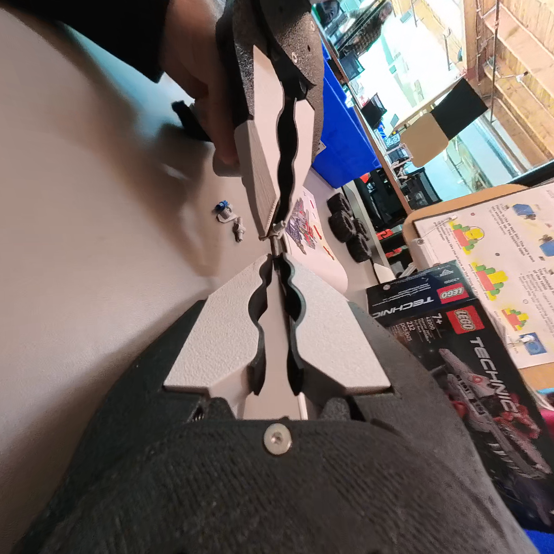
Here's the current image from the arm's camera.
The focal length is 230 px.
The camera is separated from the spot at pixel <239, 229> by 21 centimeters.
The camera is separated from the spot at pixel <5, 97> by 12 centimeters.
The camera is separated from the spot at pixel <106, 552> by 4 centimeters.
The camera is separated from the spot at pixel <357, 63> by 334 centimeters.
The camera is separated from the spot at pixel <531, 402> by 26 centimeters.
